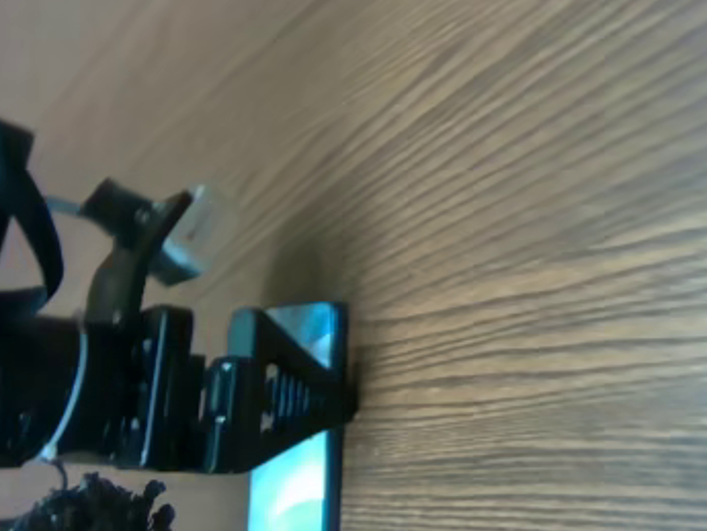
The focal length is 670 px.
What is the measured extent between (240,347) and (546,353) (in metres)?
0.128

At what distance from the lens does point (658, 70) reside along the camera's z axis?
229 mm

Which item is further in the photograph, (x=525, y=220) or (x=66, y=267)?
(x=66, y=267)

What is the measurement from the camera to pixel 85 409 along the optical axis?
28.4 cm

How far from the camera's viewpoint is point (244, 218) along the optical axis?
0.456 m

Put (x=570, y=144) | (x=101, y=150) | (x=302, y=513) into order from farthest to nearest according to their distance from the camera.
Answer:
(x=101, y=150), (x=302, y=513), (x=570, y=144)

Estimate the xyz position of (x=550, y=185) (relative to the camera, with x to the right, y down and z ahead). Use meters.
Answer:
(0.080, -0.032, 0.261)

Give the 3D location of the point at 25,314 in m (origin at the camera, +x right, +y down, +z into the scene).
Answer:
(-0.128, 0.020, 0.288)

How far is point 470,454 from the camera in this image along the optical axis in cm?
27.4

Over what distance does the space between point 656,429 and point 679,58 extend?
13.1 cm

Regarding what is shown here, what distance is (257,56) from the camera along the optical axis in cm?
47.7

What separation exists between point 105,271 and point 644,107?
0.790ft

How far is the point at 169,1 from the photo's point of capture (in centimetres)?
62.7

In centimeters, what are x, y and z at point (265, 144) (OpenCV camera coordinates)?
(-5.5, -7.9, 45.0)

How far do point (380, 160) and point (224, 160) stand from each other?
0.579ft

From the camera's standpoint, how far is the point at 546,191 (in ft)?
0.861

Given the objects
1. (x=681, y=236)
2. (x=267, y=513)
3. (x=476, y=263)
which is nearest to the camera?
(x=681, y=236)

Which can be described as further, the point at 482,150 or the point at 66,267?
the point at 66,267

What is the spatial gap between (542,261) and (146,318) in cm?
16.9

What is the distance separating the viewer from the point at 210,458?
281mm

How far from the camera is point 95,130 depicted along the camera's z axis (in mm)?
732

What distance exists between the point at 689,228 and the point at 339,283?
19.5 cm

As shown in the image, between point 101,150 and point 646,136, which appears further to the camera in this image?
point 101,150
